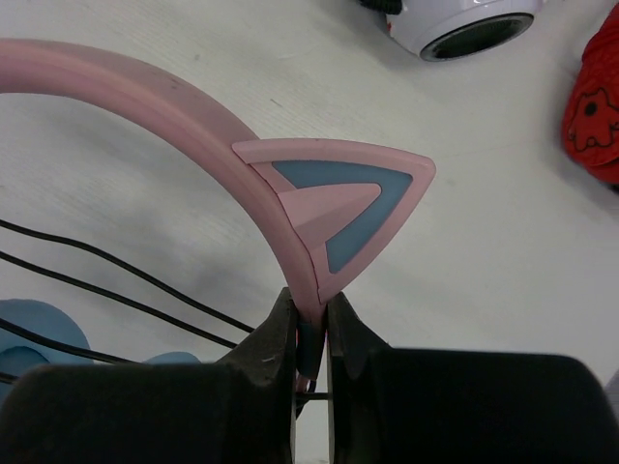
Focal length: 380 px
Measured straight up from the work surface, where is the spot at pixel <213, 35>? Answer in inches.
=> 0.0 in.
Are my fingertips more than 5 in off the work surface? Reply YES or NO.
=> YES.
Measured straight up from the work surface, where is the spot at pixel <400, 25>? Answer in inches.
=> 2.0 in.
